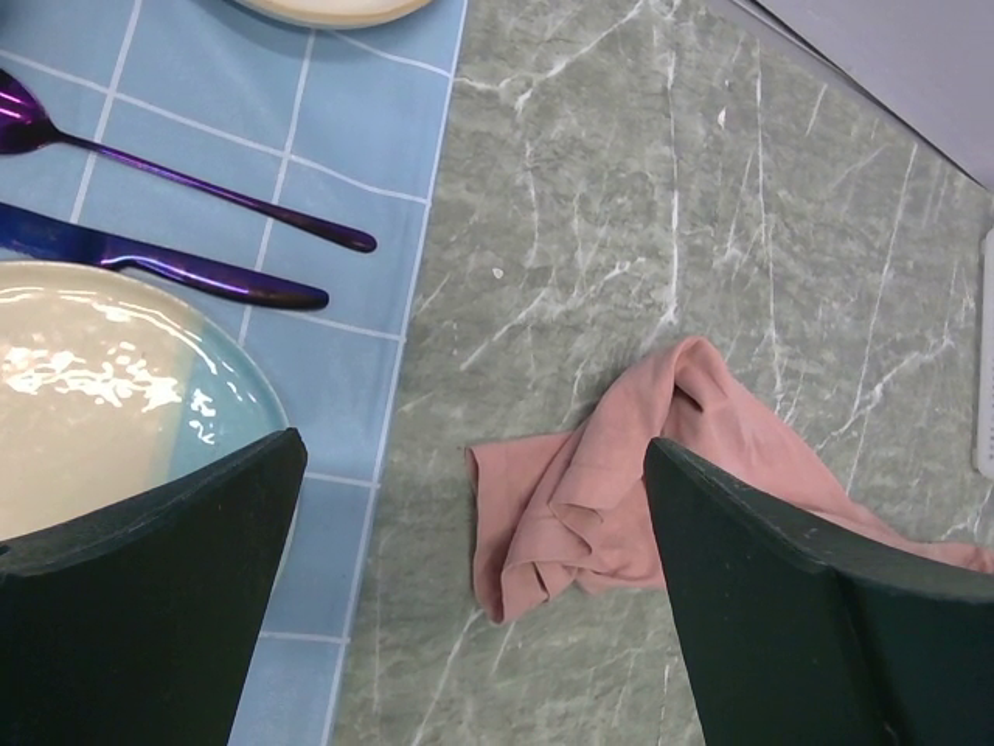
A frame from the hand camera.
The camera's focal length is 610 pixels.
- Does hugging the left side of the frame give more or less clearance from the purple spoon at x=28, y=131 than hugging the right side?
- Less
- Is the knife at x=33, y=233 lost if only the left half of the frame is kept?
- No
